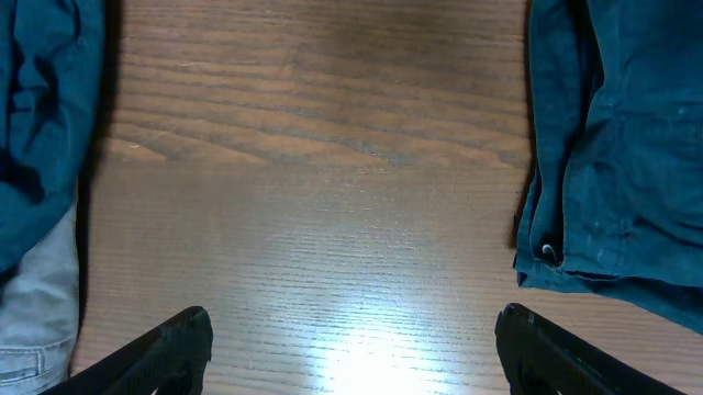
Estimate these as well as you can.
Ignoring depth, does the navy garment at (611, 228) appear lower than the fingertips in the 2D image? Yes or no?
no
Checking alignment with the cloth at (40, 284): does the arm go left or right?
left
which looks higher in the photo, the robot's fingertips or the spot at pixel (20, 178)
the spot at pixel (20, 178)
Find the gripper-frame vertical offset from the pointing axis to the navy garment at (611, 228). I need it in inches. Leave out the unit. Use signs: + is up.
-2
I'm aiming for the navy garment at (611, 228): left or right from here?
right
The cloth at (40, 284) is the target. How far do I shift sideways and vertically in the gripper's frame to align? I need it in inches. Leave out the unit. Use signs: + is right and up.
(-8, -3)
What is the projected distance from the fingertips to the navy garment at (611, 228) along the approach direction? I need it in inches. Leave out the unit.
6
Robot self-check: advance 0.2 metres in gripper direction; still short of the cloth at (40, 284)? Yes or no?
no
